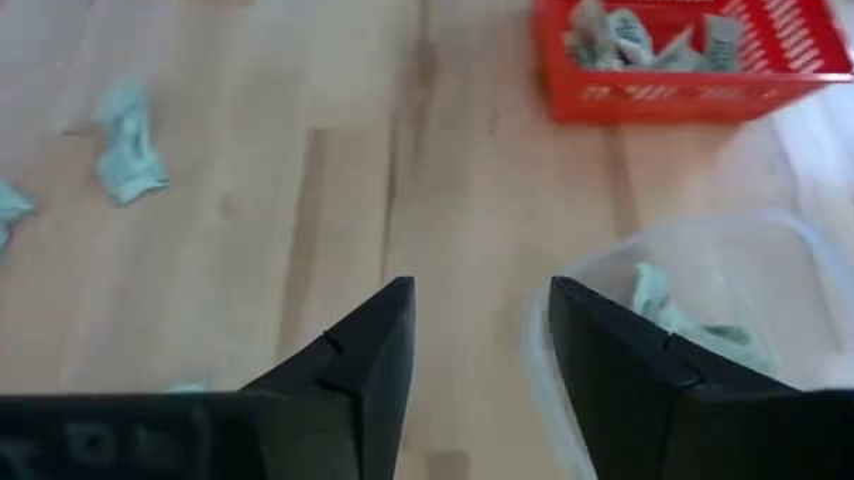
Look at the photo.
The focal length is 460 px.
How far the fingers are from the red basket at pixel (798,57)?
25 centimeters
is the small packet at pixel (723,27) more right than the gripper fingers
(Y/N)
Y
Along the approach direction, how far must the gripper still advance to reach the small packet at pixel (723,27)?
20 centimeters
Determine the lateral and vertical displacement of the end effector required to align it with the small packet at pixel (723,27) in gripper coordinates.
15 centimeters right, 7 centimeters up
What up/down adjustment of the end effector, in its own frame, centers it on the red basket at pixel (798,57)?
5 centimeters up
